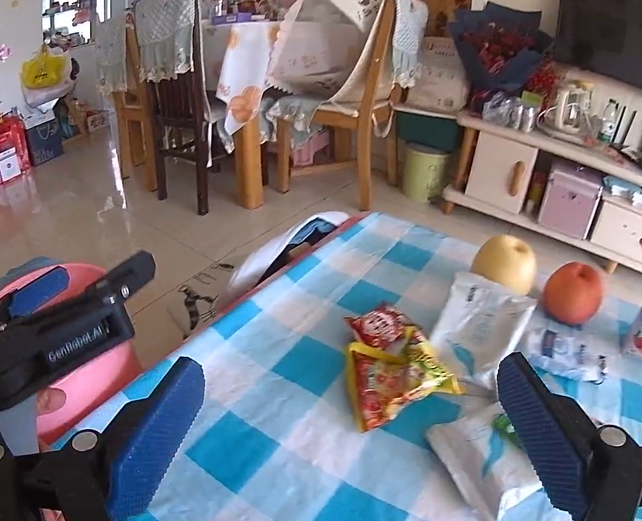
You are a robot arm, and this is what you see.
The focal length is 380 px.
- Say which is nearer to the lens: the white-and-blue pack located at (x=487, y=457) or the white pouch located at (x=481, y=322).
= white-and-blue pack
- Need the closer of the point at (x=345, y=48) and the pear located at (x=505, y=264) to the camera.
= pear located at (x=505, y=264)
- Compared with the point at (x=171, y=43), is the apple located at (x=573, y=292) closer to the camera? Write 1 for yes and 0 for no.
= 1
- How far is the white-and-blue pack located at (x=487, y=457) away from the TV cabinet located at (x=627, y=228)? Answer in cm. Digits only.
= 136.5
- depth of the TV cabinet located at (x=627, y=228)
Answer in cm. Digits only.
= 108.3
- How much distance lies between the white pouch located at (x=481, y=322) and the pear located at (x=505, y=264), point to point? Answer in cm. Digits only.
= 7.8
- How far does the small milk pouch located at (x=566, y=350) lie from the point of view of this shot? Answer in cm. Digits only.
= 32.1
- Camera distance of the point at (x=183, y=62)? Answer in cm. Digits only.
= 111.1
